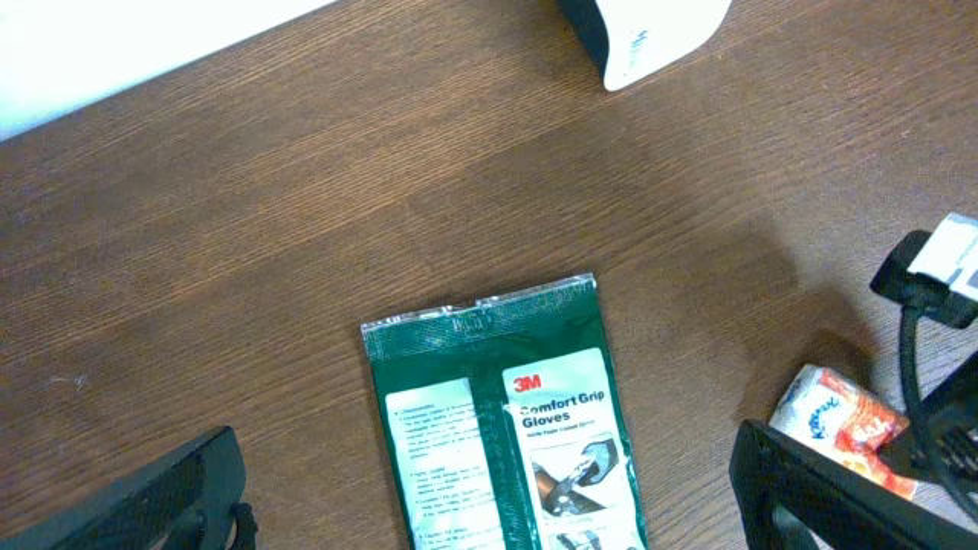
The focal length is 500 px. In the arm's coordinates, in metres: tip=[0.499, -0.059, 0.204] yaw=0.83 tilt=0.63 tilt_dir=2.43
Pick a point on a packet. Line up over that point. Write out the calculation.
Packet: at (508, 437)
Where the gripper would land: (494, 392)
Offset right in the picture ~ 0.008 m
Offset up in the picture ~ -0.025 m
Picture right, in the arm's axes = (cos(yaw), sin(yaw)) = (cos(0.83), sin(0.83)) = (0.675, 0.738)
Picture up, in the arm's axes = (-sin(yaw), cos(yaw)) = (-0.738, 0.675)
Move = offset right * picture right + offset up * picture up = 0.008 * (0.675, 0.738) + (-0.025) * (-0.738, 0.675) = (0.024, -0.011) m
Target = tip + move = (0.499, -0.059) + (0.024, -0.011) = (0.523, -0.070) m
Length of the move = sqrt(0.024**2 + (-0.011)**2) = 0.026 m
Lined up before the move (within 0.02 m)? 0.026 >= 0.02, so no
